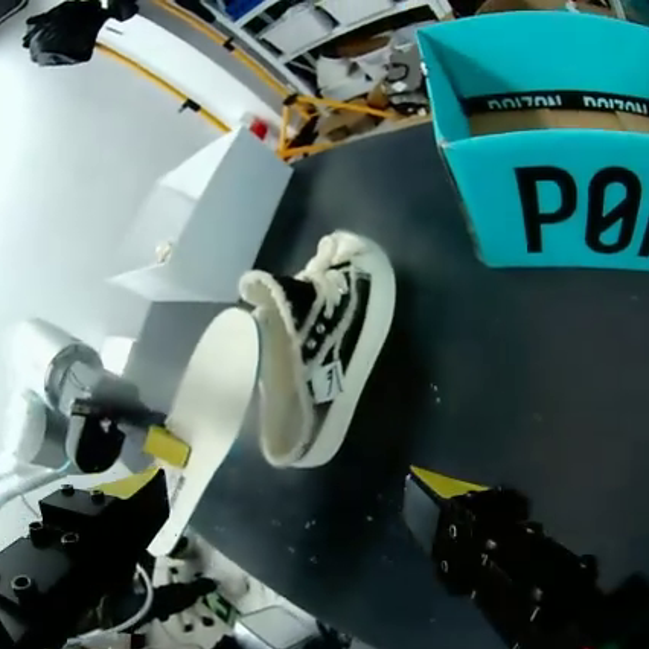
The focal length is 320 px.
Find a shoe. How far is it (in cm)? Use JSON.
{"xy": [325, 319], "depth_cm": 28.1}
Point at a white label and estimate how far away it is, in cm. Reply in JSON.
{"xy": [325, 380], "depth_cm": 28.4}
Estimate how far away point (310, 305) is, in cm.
27.1
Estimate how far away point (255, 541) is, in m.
0.35
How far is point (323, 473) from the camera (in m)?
0.32
